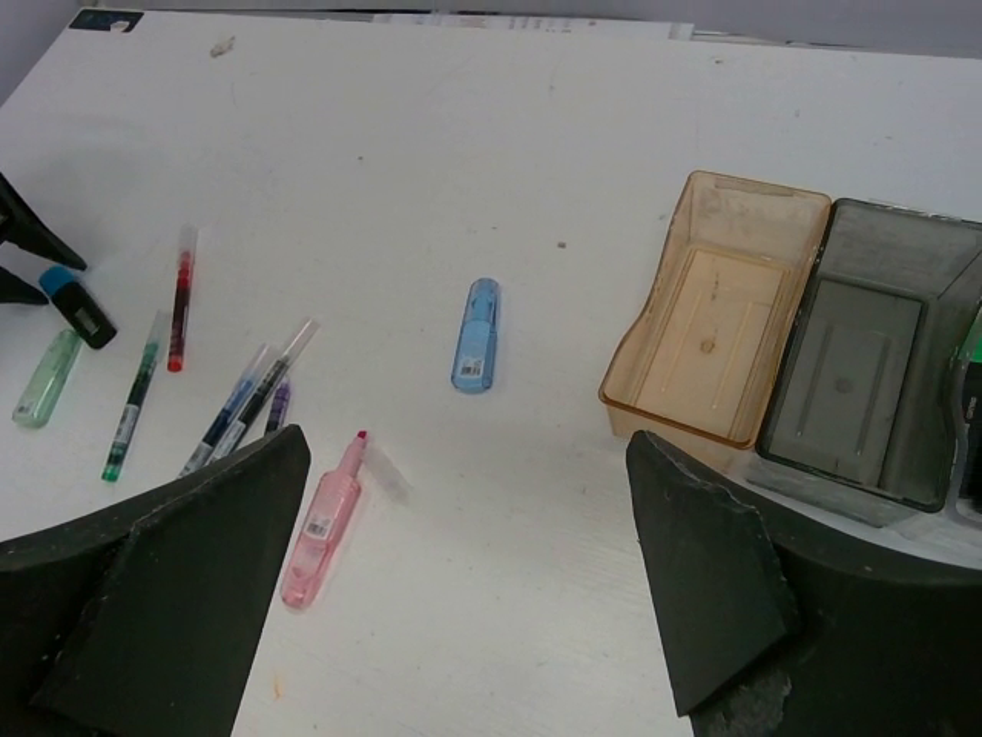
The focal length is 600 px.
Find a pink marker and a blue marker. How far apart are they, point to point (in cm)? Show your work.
Pink marker: at (322, 522), depth ≈ 38.1 cm
Blue marker: at (477, 335), depth ≈ 40.9 cm
Difference across the image ≈ 15.5 cm
Depth difference = 40.9 − 38.1 = 2.8 cm
Total distance = √(difference across the image² + depth difference²) = √(15.5² + 2.8²) = 15.8 cm
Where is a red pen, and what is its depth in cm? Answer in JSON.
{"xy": [181, 297], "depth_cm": 49.7}
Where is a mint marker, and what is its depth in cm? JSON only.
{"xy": [46, 378], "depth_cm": 48.8}
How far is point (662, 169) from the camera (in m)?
0.446
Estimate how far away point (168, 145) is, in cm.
59.3
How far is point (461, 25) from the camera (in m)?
0.572
